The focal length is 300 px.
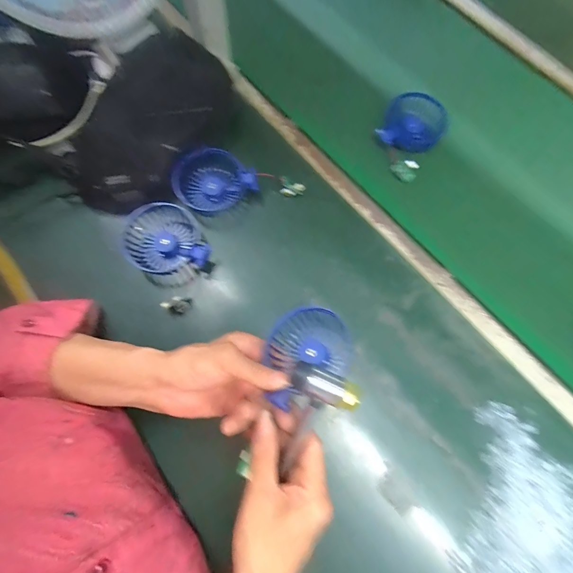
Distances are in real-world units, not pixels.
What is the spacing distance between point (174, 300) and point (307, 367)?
0.197 m

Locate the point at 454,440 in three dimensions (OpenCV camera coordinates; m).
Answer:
(0.191, 0.175, 0.346)

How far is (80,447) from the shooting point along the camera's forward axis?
9.88 inches

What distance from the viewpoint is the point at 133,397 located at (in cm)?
27.6

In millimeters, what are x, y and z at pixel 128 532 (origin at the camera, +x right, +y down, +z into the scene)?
(-123, 192, 237)

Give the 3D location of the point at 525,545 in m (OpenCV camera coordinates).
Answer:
(0.246, 0.267, 0.313)

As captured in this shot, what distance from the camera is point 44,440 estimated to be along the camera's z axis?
0.236 m

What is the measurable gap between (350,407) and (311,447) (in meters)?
0.049

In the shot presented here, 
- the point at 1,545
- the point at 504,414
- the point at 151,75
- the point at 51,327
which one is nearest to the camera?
the point at 1,545

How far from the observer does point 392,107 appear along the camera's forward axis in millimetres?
457

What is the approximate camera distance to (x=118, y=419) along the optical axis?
0.311 metres

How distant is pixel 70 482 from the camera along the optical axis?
0.228m

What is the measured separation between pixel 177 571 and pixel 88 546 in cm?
8.4

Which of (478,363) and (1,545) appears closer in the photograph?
(1,545)

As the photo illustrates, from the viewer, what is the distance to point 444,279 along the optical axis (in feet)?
1.336

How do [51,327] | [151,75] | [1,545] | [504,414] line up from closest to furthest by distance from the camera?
[1,545]
[51,327]
[504,414]
[151,75]

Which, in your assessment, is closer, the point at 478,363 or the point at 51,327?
the point at 51,327

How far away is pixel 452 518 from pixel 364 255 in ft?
1.015

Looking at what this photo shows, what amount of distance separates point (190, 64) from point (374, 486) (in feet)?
1.900

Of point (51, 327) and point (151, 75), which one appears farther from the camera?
point (151, 75)

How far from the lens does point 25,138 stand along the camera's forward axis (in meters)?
0.399

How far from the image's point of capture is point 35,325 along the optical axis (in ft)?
0.972

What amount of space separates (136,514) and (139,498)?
12 millimetres
